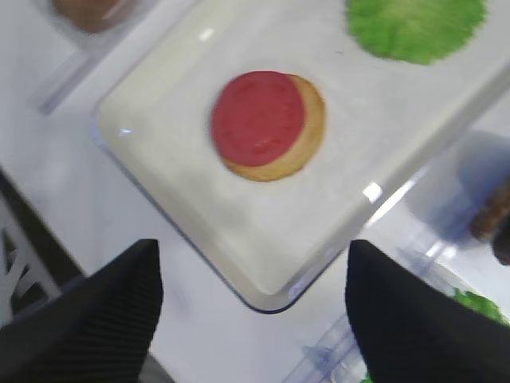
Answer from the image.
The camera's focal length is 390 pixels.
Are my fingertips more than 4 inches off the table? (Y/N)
Y.

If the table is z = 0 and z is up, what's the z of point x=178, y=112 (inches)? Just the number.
0.0

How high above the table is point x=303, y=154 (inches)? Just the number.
0.7

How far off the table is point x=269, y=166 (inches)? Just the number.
0.8

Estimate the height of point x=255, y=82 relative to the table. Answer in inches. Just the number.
1.0

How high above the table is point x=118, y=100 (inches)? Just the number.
0.9

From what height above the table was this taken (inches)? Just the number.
13.2

